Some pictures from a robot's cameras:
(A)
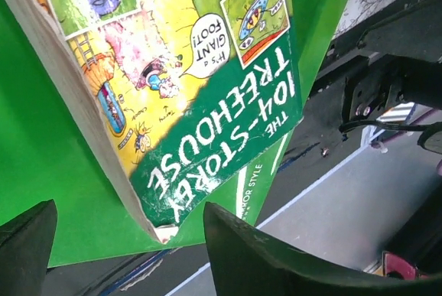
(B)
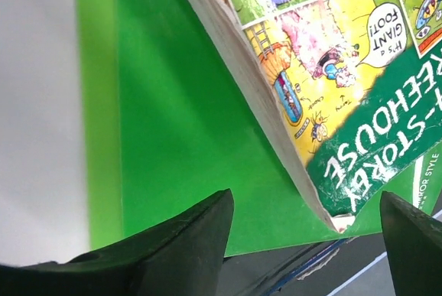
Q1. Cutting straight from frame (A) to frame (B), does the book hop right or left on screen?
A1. right

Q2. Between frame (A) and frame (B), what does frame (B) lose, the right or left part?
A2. right

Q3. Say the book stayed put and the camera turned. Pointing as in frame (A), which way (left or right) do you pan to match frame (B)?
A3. left

